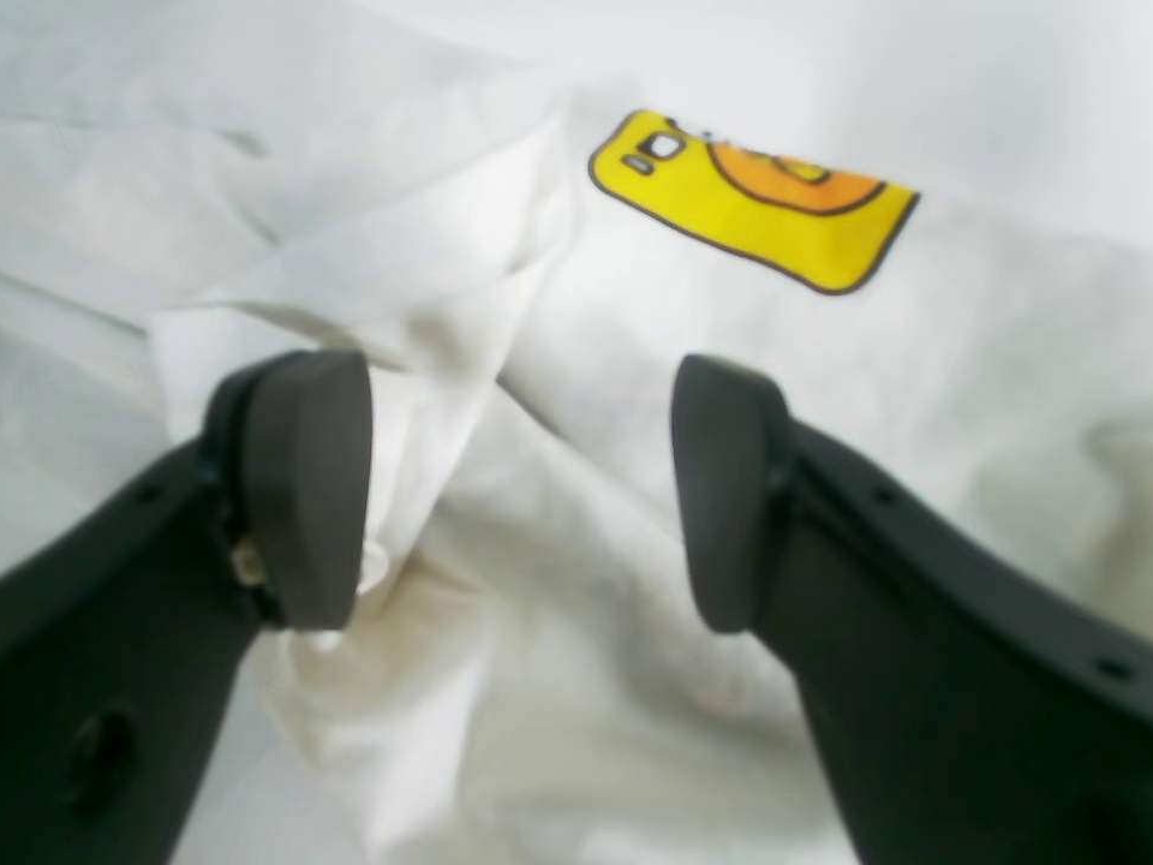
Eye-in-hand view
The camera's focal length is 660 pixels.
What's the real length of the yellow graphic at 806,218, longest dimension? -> Around 8.2 cm long.
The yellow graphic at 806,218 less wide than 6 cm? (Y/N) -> Y.
